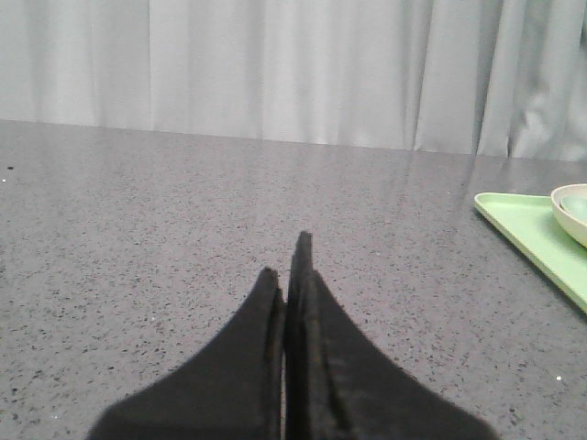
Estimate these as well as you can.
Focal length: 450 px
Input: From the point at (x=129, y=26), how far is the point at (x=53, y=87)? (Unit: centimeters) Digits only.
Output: 16.3
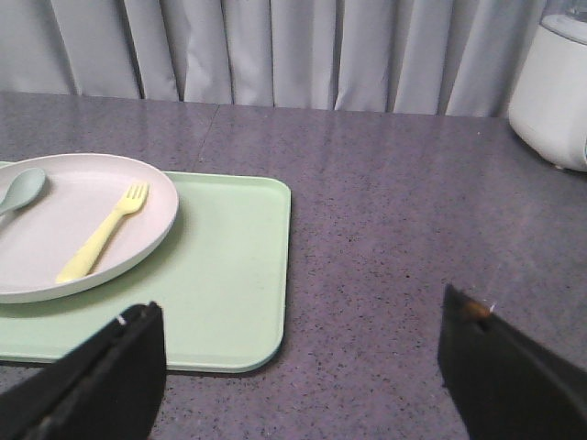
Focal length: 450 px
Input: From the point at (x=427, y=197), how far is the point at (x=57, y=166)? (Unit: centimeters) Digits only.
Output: 42.6
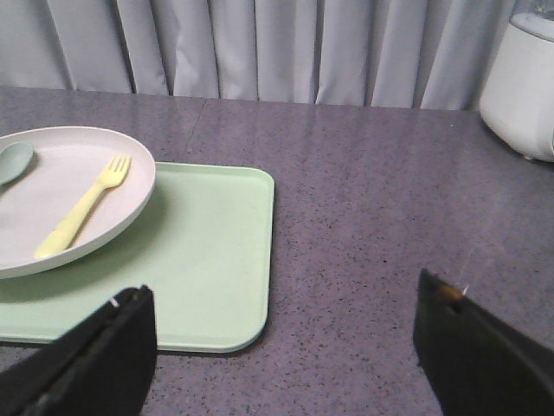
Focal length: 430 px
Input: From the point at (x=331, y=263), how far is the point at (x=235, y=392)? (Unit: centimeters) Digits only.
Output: 15.7
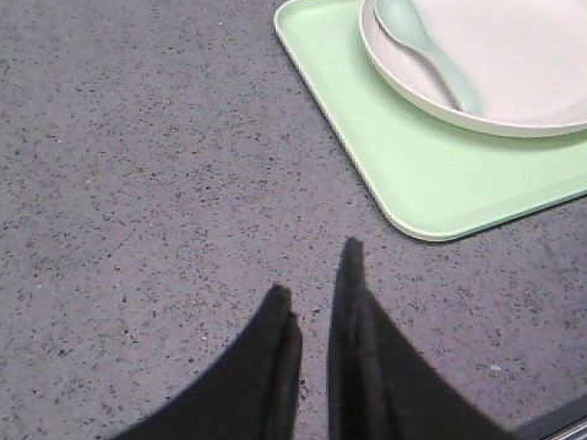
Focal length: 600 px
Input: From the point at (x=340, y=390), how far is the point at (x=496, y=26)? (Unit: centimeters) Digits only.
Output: 46.8
